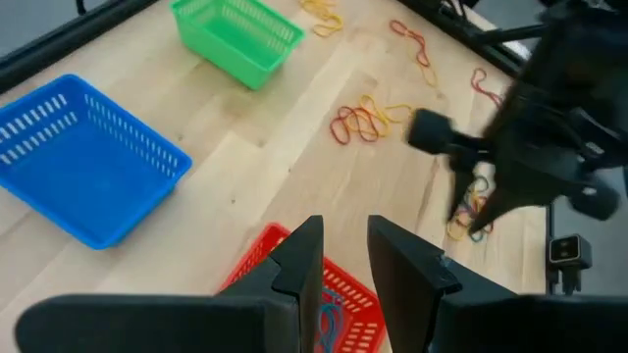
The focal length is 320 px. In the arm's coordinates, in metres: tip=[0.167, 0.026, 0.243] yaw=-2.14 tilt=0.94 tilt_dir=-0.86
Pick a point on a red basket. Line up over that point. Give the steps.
Red basket: at (363, 331)
Going straight down, the gripper lands at: (235, 321)
Gap right in the picture: about 0.125 m
Gap up in the picture: about -0.008 m
Picture right, in the arm's axes = (cos(yaw), sin(yaw)) = (cos(-2.14), sin(-2.14)) = (-0.539, -0.842)
Picture up, in the arm's axes = (-sin(yaw), cos(yaw)) = (0.842, -0.539)
Move = gap right * picture right + gap up * picture up = 0.125 * (-0.539, -0.842) + (-0.008) * (0.842, -0.539) = (-0.074, -0.101) m
New position = tip + move = (0.167, 0.026) + (-0.074, -0.101) = (0.093, -0.075) m
Distance to move = sqrt((-0.074)^2 + (-0.101)^2) = 0.125 m
Already lined up (within 0.02 m)? 0.125 >= 0.02, so no
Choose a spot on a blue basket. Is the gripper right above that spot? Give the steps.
Blue basket: at (92, 168)
Going straight down, the gripper lands at: (235, 321)
Gap right in the picture: about -0.166 m
Gap up in the picture: about 0.139 m
Picture right, in the arm's axes = (cos(yaw), sin(yaw)) = (cos(-2.14), sin(-2.14)) = (-0.539, -0.842)
Picture up, in the arm's axes = (-sin(yaw), cos(yaw)) = (0.842, -0.539)
Move = gap right * picture right + gap up * picture up = -0.166 * (-0.539, -0.842) + 0.139 * (0.842, -0.539) = (0.207, 0.065) m
New position = tip + move = (0.167, 0.026) + (0.207, 0.065) = (0.374, 0.091) m
Distance to move = sqrt(0.207^2 + 0.065^2) = 0.217 m
Lined up (within 0.02 m)? 0.217 >= 0.02, so no
